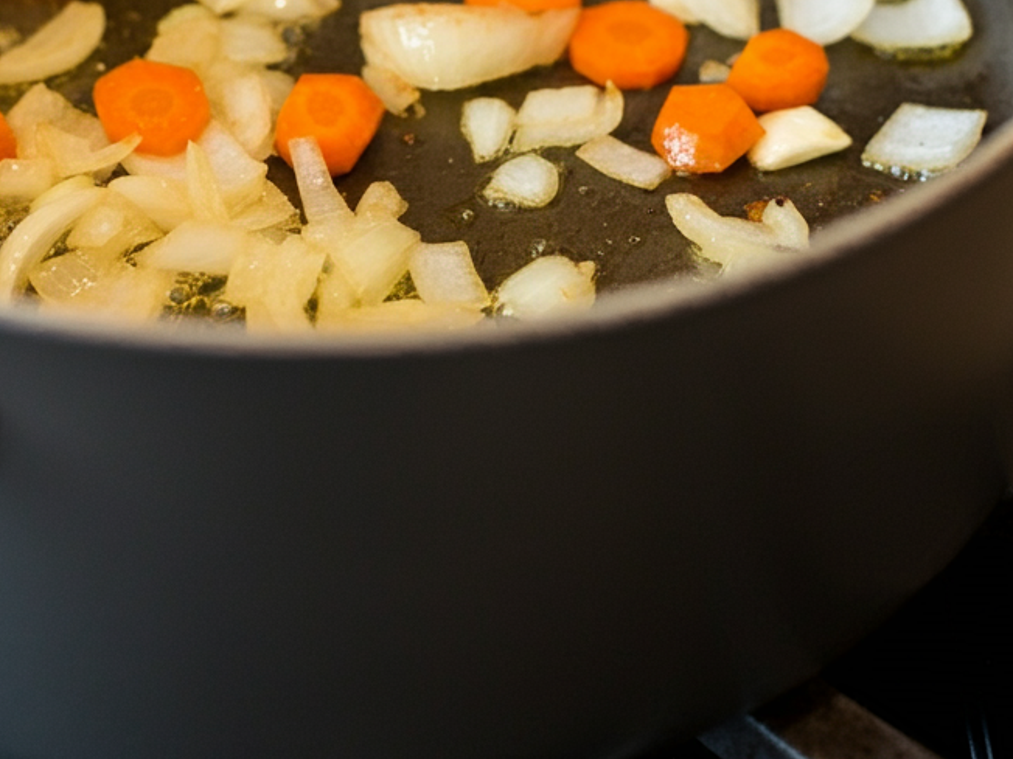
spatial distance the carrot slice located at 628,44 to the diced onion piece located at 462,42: 1.2 inches
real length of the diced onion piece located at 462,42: 1.5 inches
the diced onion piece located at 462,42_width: 0.6 inches
